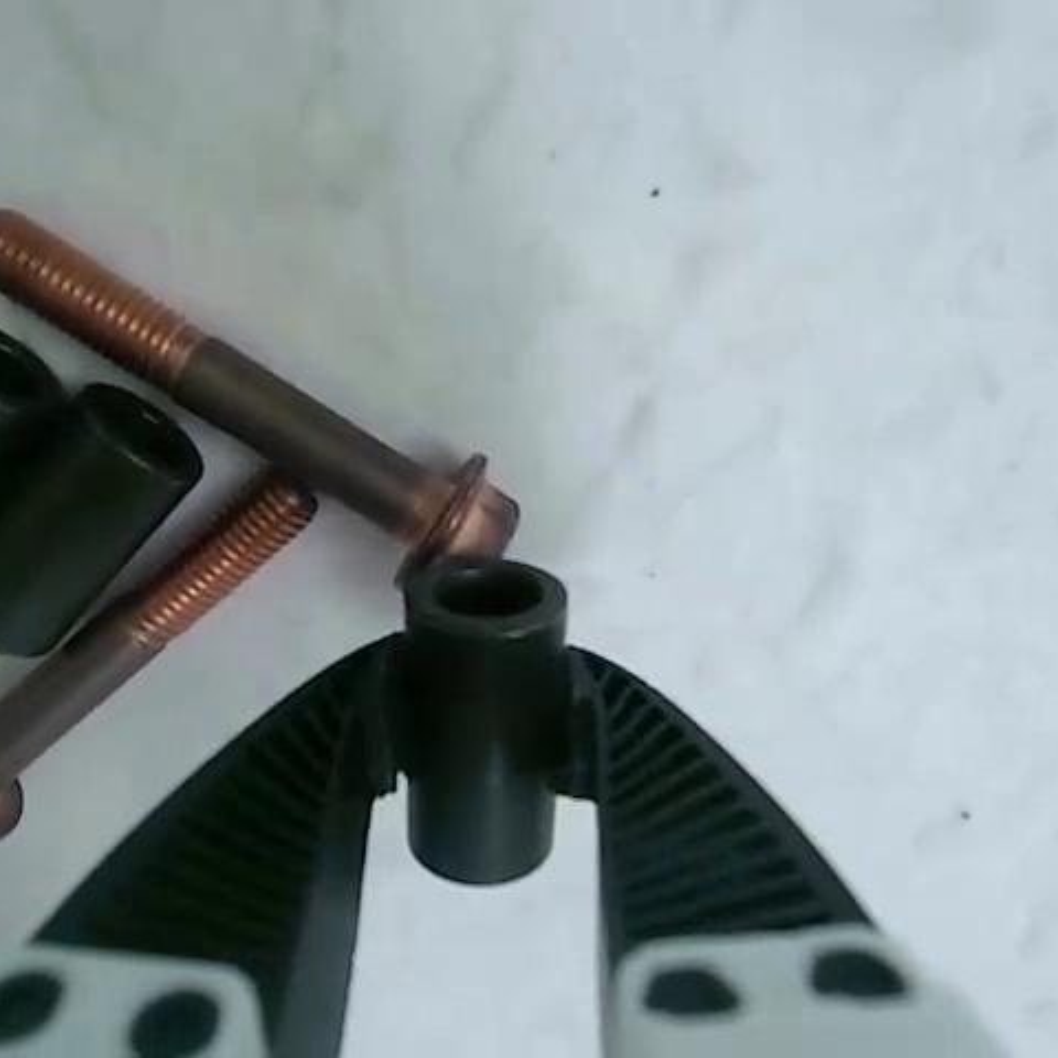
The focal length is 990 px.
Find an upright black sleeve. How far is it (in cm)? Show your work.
Position in the image: (486, 730)
Endpoints: (468, 882), (499, 561)
Size in the image = √((499 - 468)² + (882 - 561)²) = 322 px
Real size ≈ 4.0 cm
Depth = focal length · real size / size in the image = 990 · 4.0 / 322 = 12.3 cm
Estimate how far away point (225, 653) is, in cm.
14.5
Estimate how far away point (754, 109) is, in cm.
12.2
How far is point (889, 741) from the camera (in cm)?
15.3
